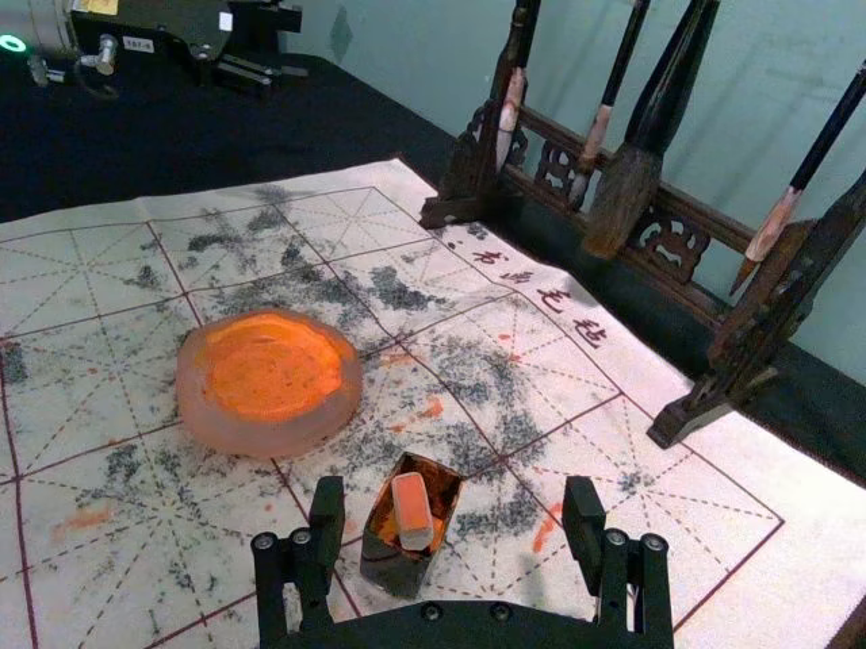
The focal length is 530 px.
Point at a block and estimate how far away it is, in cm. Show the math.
Position in the image: (412, 510)
Endpoints: (393, 515), (429, 509)
Apparent span = √((429 − 393)² + (515 − 509)²) = 36 px
Real span ≈ 1.1 cm
Depth = focal length × real span ÷ apparent span = 530 × 1.1 ÷ 36 = 16.2 cm
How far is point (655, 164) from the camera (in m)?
0.29
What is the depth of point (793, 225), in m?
0.25
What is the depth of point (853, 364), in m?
0.35
